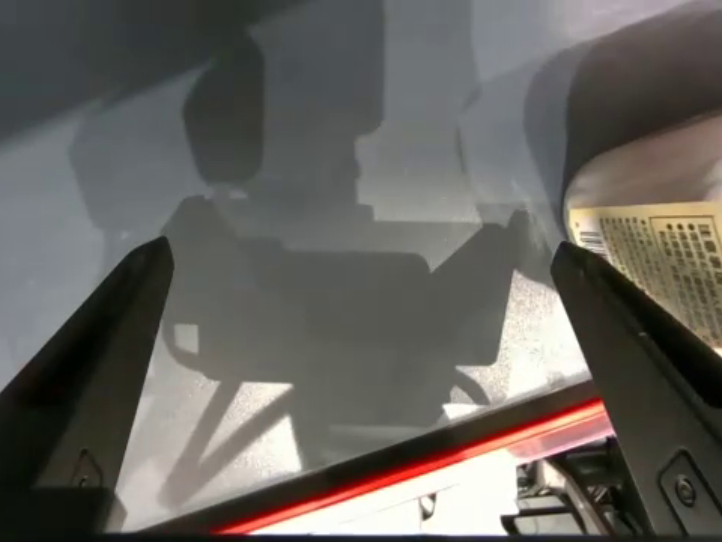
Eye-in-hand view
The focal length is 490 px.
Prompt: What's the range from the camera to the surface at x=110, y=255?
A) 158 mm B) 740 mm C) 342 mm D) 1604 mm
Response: A

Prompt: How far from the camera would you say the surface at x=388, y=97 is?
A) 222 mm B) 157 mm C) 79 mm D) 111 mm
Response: B

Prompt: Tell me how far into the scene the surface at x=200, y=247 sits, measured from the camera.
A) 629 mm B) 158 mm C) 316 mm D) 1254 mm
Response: B

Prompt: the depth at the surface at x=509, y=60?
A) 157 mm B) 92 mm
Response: A

